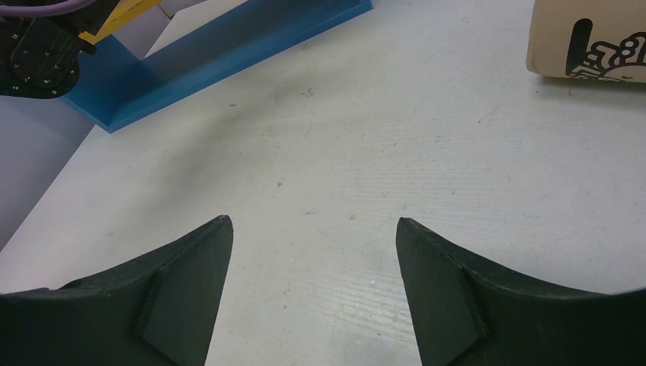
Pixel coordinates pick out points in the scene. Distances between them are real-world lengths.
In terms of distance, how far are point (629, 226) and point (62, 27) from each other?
43.8 cm

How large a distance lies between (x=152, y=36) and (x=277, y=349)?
0.83 m

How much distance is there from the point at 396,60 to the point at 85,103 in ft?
1.74

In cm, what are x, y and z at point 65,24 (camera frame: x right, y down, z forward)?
(-22.2, -13.8, 28.4)

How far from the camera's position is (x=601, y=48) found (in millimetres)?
200

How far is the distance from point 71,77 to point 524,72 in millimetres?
401

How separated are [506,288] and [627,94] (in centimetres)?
24.9

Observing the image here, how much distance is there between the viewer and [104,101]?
23.50 inches

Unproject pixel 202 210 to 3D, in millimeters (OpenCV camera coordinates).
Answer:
(-132, 31, 370)

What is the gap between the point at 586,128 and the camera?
0.23 m

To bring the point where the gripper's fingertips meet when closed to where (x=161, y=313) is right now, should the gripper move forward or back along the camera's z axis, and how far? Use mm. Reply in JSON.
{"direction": "back", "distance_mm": 67}

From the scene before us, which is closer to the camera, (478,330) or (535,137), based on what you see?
(478,330)

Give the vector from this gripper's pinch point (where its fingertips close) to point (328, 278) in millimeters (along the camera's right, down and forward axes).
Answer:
(9, 56, 108)

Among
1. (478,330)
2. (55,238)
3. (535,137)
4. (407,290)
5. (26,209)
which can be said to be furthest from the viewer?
(26,209)

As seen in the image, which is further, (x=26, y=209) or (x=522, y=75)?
(x=26, y=209)

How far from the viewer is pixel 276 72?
1.493 ft

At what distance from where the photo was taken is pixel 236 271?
302 mm

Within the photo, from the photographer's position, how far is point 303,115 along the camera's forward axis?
1.240ft

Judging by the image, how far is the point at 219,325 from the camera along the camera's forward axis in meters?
0.28

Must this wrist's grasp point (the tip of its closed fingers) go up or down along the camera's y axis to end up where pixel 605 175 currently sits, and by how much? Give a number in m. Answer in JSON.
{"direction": "up", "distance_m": 0.023}

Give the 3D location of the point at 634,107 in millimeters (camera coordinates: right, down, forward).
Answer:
(213, -51, 222)

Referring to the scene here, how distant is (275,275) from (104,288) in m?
0.22

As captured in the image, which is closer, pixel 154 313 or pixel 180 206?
pixel 154 313

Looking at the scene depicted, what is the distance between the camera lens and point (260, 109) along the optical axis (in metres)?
0.43

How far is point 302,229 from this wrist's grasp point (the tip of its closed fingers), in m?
0.15

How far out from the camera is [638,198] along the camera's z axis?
0.636ft

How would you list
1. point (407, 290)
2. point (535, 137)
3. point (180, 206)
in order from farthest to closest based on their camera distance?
1. point (180, 206)
2. point (535, 137)
3. point (407, 290)
